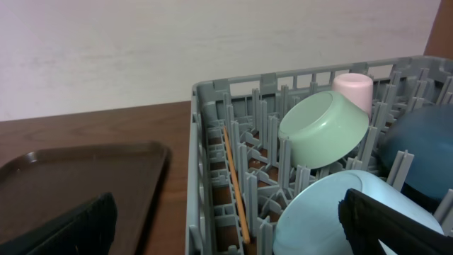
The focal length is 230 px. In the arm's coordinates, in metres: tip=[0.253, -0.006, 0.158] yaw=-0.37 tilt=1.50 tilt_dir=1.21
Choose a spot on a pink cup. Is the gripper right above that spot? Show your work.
Pink cup: pixel (352, 84)
Going straight down, the gripper lands: below the picture
Gap right in the picture ~ 0.190 m
Gap up in the picture ~ 0.274 m
Picture right, in the arm's axes = (cos(yaw), sin(yaw)) = (cos(-0.37), sin(-0.37)) = (0.932, -0.362)
Picture up, in the arm's axes = (-sin(yaw), cos(yaw)) = (0.362, 0.932)
Move = gap right * picture right + gap up * picture up = 0.190 * (0.932, -0.362) + 0.274 * (0.362, 0.932) = (0.276, 0.187) m
New position = tip + move = (0.253, -0.006) + (0.276, 0.187) = (0.529, 0.181) m
Distance to move = sqrt(0.276**2 + 0.187**2) = 0.333 m
Lined up (within 0.02 m)? 0.333 >= 0.02, so no
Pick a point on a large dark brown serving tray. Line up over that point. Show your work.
Large dark brown serving tray: pixel (54, 178)
Going straight down, the gripper lands: below the picture
Gap right in the picture ~ -0.327 m
Gap up in the picture ~ 0.243 m
Picture right, in the arm's axes = (cos(yaw), sin(yaw)) = (cos(-0.37), sin(-0.37)) = (0.932, -0.362)
Picture up, in the arm's axes = (-sin(yaw), cos(yaw)) = (0.362, 0.932)
Move = gap right * picture right + gap up * picture up = -0.327 * (0.932, -0.362) + 0.243 * (0.362, 0.932) = (-0.217, 0.345) m
New position = tip + move = (0.253, -0.006) + (-0.217, 0.345) = (0.036, 0.339) m
Distance to move = sqrt((-0.217)**2 + 0.345**2) = 0.408 m
Lined up already (within 0.02 m)? 0.408 >= 0.02, so no
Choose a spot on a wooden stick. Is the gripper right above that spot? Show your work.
Wooden stick: pixel (228, 151)
Going straight down, the gripper lands: below the picture
Gap right in the picture ~ -0.011 m
Gap up in the picture ~ 0.248 m
Picture right, in the arm's axes = (cos(yaw), sin(yaw)) = (cos(-0.37), sin(-0.37)) = (0.932, -0.362)
Picture up, in the arm's axes = (-sin(yaw), cos(yaw)) = (0.362, 0.932)
Move = gap right * picture right + gap up * picture up = -0.011 * (0.932, -0.362) + 0.248 * (0.362, 0.932) = (0.080, 0.235) m
New position = tip + move = (0.253, -0.006) + (0.080, 0.235) = (0.333, 0.229) m
Distance to move = sqrt(0.080**2 + 0.235**2) = 0.248 m
Lined up (within 0.02 m)? 0.248 >= 0.02, so no
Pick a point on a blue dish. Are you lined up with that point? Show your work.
Blue dish: pixel (420, 133)
Going straight down, the gripper lands: below the picture
Gap right in the picture ~ 0.204 m
Gap up in the picture ~ 0.148 m
Picture right, in the arm's axes = (cos(yaw), sin(yaw)) = (cos(-0.37), sin(-0.37)) = (0.932, -0.362)
Picture up, in the arm's axes = (-sin(yaw), cos(yaw)) = (0.362, 0.932)
Move = gap right * picture right + gap up * picture up = 0.204 * (0.932, -0.362) + 0.148 * (0.362, 0.932) = (0.244, 0.064) m
New position = tip + move = (0.253, -0.006) + (0.244, 0.064) = (0.497, 0.058) m
Distance to move = sqrt(0.244**2 + 0.064**2) = 0.252 m
Lined up (within 0.02 m)? 0.252 >= 0.02, so no
